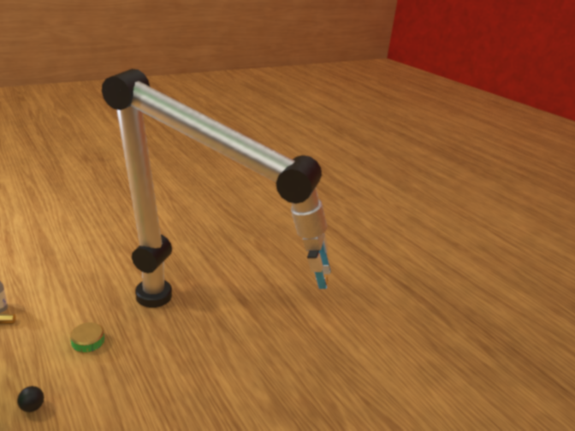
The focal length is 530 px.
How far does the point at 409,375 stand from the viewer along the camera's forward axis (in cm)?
138.0

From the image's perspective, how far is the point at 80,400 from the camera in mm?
1196

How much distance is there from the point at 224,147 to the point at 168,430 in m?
0.645

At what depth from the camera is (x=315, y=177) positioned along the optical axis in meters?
1.155

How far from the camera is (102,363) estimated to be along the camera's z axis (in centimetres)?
130.3

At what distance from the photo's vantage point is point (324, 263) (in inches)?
52.61

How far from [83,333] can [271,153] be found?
68.8 cm

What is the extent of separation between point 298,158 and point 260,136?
1664 millimetres

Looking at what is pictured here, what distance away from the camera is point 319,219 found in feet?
3.949

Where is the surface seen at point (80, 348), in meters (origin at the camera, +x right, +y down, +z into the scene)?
(-0.529, 0.341, 1.315)

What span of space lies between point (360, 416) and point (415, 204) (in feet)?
3.901

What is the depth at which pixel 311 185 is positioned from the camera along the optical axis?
3.698 ft

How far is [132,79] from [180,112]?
0.152 meters

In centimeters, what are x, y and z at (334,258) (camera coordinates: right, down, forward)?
(16.3, 14.9, 183.1)

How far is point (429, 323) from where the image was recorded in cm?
157.4

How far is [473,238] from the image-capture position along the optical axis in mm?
2049

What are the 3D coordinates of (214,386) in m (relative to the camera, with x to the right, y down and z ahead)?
(-0.179, 0.419, 1.276)
